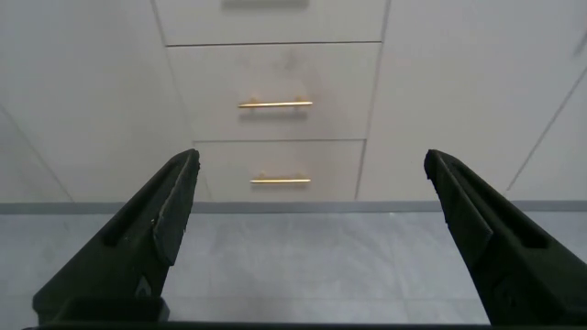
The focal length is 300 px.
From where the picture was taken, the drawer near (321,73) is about 23.8 inches away.
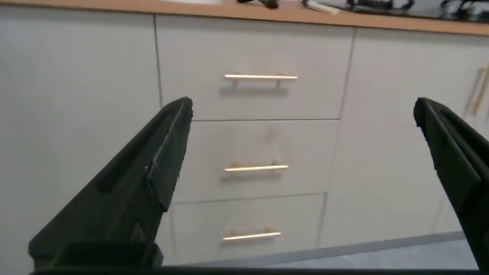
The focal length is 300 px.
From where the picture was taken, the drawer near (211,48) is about 23.0 inches away.
